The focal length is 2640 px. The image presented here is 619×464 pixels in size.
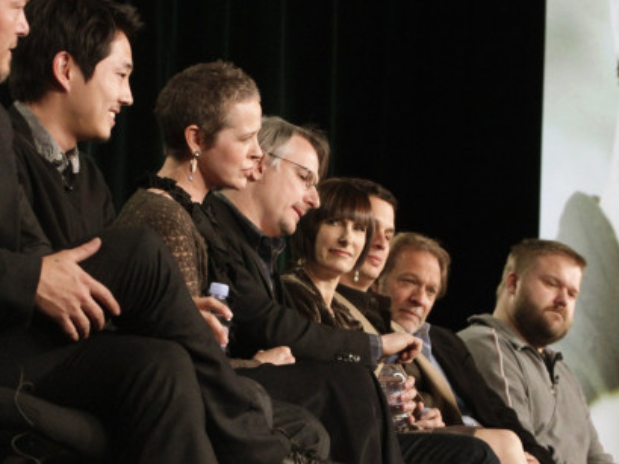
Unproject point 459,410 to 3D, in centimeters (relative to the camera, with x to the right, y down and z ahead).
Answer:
(38, 46, 677)

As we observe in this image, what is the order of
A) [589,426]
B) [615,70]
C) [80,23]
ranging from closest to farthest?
1. [80,23]
2. [589,426]
3. [615,70]

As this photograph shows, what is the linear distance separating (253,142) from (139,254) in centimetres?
172

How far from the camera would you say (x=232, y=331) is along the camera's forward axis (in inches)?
214

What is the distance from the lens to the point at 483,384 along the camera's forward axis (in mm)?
7078

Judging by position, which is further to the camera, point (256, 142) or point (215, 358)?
point (256, 142)

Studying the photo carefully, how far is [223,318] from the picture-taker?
4.78 meters

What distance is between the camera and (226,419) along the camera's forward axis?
3.92 metres

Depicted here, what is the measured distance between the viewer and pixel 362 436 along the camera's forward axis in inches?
188

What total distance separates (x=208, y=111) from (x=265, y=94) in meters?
3.84

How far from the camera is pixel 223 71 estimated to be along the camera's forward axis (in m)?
5.65

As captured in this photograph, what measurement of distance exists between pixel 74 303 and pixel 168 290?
20cm

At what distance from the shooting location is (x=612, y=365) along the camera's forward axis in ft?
32.2

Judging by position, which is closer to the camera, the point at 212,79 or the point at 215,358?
the point at 215,358

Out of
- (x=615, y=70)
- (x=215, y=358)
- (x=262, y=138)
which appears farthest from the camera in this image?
(x=615, y=70)

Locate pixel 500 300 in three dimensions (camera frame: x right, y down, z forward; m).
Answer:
(0.58, 0.21, 7.95)

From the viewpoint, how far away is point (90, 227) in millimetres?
5065

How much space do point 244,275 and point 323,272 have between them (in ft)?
3.17

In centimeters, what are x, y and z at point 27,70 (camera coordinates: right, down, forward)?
(-54, -31, 504)

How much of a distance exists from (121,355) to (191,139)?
1.82m

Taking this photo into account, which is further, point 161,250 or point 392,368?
point 392,368

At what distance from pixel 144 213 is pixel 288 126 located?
123 cm

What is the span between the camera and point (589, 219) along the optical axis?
32.4 feet
